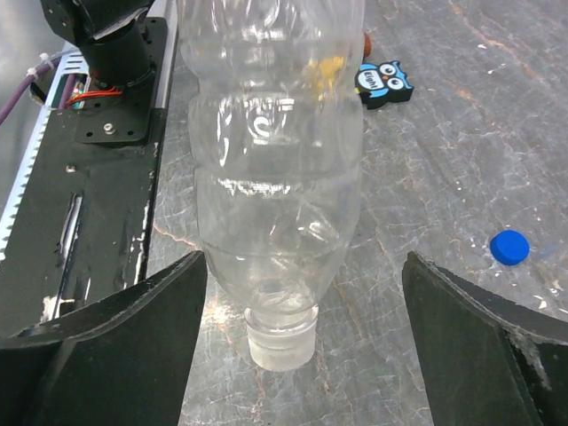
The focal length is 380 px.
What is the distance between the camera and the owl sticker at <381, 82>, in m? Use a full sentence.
The estimated depth of the owl sticker at <381, 82> from the camera is 0.412 m.
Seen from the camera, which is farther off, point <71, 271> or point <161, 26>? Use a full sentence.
In terms of distance to the camera, between point <71, 271> and point <161, 26> the larger belongs to point <161, 26>.
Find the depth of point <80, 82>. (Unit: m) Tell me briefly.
Looking through the camera, point <80, 82> is about 0.444 m away.
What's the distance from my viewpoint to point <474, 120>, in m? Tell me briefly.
Measured from the camera, point <474, 120> is 0.407 m away.
